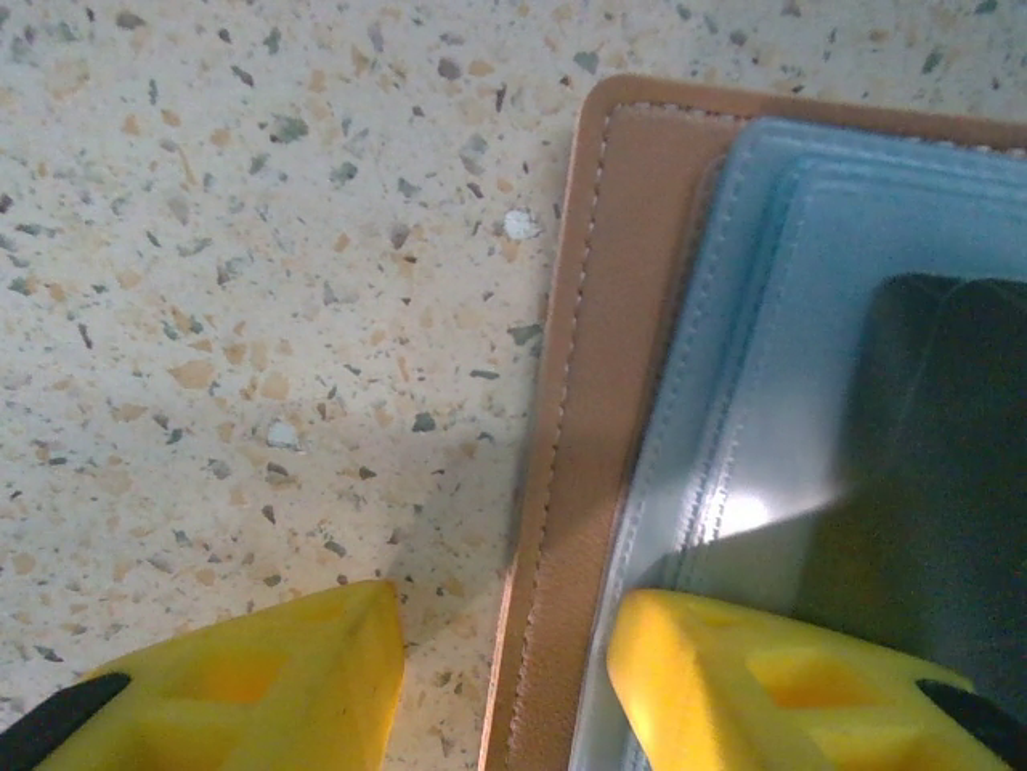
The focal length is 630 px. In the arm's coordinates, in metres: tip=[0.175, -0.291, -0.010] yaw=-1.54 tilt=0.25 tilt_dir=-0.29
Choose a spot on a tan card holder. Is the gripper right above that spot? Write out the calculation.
Tan card holder: at (653, 140)
Going straight down, the gripper lands at: (522, 614)
Gap right in the picture ≈ 0.014 m
Gap up in the picture ≈ 0.066 m
Picture right, in the arm's axes = (cos(yaw), sin(yaw)) = (cos(-1.54), sin(-1.54)) = (0.031, -1.000)
Picture up, in the arm's axes = (-sin(yaw), cos(yaw)) = (1.000, 0.031)
Move = gap right · picture right + gap up · picture up = 0.014 · (0.031, -1.000) + 0.066 · (1.000, 0.031) = (0.066, -0.012) m
Target = tip + move = (0.175, -0.291) + (0.066, -0.012) = (0.241, -0.303) m
Distance to move = √(0.066² + (-0.012)²) = 0.067 m
Lined up (within 0.02 m)? 0.067 ≥ 0.02, so no
